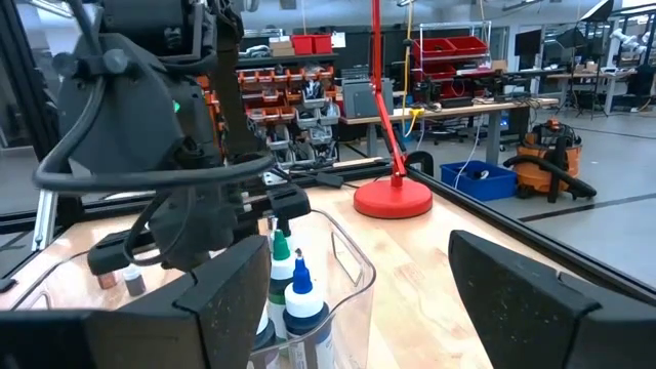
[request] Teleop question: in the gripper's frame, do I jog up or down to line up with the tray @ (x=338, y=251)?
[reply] down
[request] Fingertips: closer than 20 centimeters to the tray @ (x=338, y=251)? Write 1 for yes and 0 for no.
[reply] 0
